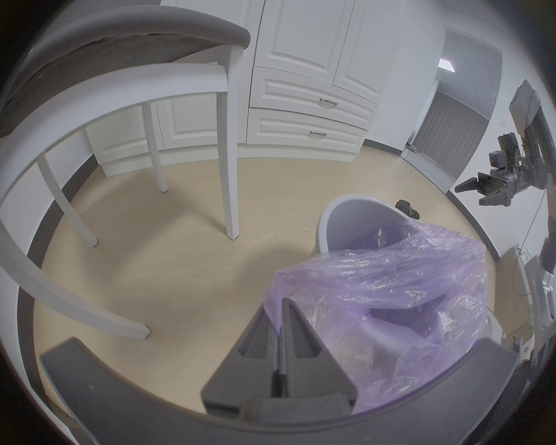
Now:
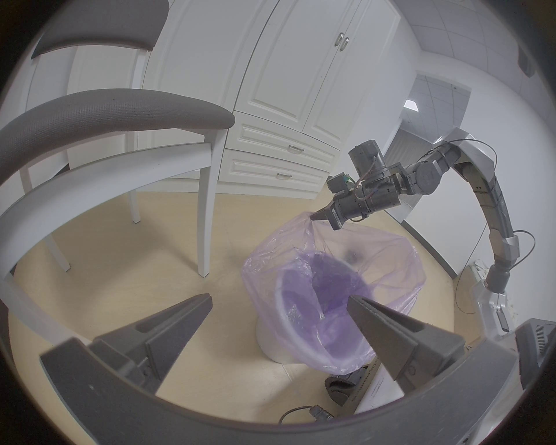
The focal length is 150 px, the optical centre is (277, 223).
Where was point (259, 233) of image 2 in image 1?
[294, 194]
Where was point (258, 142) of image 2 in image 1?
[285, 97]
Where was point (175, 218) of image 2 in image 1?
[204, 183]
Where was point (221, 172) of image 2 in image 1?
[248, 133]
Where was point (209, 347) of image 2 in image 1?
[236, 316]
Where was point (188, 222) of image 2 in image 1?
[217, 186]
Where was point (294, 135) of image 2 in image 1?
[325, 87]
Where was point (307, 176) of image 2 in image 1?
[343, 134]
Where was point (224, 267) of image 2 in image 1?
[256, 228]
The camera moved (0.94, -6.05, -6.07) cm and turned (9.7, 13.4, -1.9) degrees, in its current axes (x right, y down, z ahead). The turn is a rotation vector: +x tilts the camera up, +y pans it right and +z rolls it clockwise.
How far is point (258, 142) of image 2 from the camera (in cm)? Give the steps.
In image 1: (285, 97)
Lens distortion: too large to triangulate
Depth ≈ 70.8 cm
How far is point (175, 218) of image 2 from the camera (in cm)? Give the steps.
In image 1: (204, 183)
Lens distortion: too large to triangulate
Depth ≈ 56.3 cm
